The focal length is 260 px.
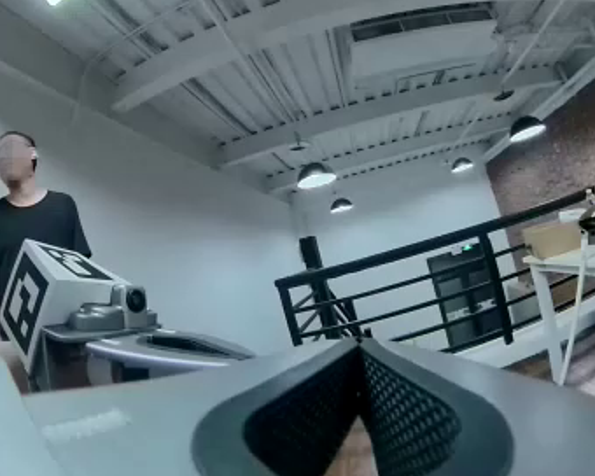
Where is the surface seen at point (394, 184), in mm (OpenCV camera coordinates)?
(2172, -1205, 5614)

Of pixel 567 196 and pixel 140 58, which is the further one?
pixel 140 58

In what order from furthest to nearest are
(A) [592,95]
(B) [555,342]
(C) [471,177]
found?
(C) [471,177] > (A) [592,95] > (B) [555,342]

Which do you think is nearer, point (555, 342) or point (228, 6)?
point (555, 342)

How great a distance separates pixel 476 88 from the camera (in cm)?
283.6

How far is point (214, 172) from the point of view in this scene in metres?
3.79

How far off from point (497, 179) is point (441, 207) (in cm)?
200.9

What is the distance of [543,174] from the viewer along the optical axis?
3724 millimetres

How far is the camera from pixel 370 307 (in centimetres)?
636.5

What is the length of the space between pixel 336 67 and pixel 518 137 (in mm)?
2685

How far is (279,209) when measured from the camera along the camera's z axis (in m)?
6.11

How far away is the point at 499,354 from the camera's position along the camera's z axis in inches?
55.22

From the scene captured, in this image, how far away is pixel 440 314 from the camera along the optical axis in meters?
6.07

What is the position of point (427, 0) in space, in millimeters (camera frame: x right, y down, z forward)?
(895, -1813, 1377)

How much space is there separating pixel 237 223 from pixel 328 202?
2.52m

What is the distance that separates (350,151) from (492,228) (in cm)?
411.5

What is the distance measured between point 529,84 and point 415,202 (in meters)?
3.34

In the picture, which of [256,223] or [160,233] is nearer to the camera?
[160,233]

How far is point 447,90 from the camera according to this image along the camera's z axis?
2.97 meters

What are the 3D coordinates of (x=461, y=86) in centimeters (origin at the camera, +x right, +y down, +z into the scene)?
(225.1, -216.9, 290.5)

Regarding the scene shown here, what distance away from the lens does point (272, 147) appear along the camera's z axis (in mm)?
3693

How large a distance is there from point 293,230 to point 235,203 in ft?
7.17

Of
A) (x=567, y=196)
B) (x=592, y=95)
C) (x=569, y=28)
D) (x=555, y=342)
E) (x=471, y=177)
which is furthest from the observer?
(x=471, y=177)
